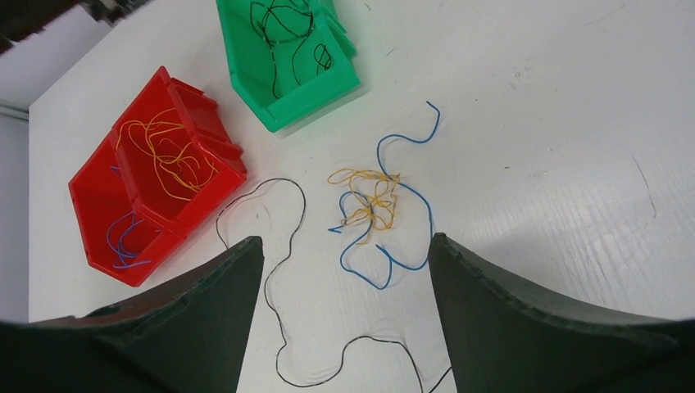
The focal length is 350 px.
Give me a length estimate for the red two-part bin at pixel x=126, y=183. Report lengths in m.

0.267

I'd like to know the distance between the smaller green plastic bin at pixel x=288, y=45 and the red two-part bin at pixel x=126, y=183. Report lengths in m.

0.268

